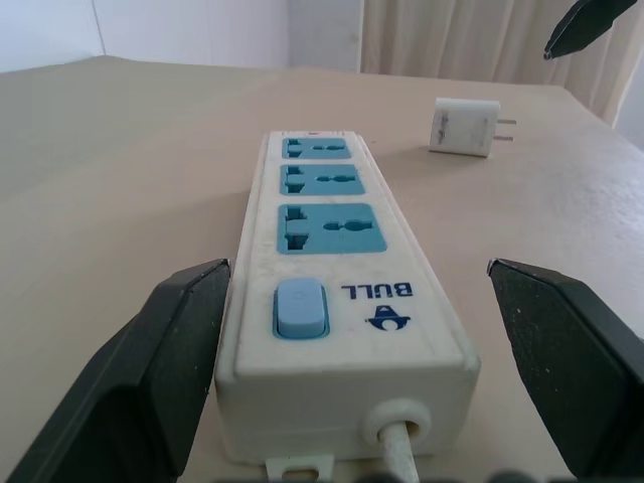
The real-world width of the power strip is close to 0.06 m.
